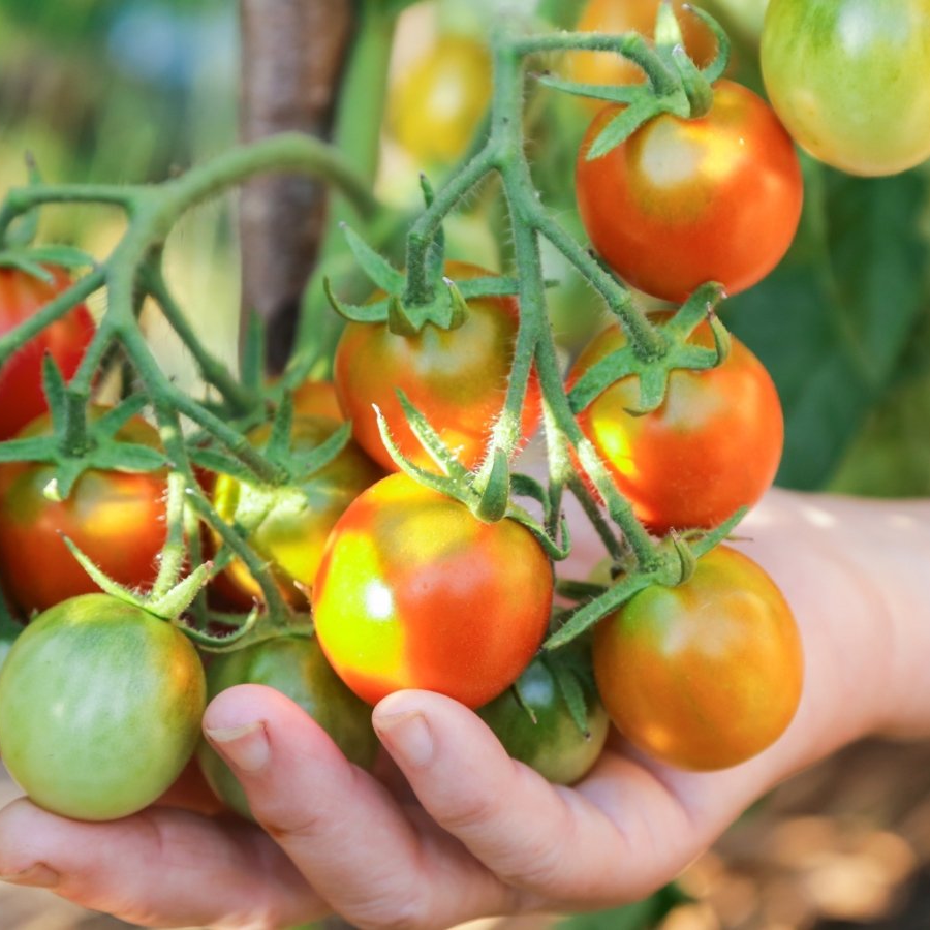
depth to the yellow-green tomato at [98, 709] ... 12.0 inches
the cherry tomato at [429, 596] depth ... 12.0 inches
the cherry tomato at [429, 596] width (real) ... 1.3 inches
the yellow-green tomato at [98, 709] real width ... 1.2 inches
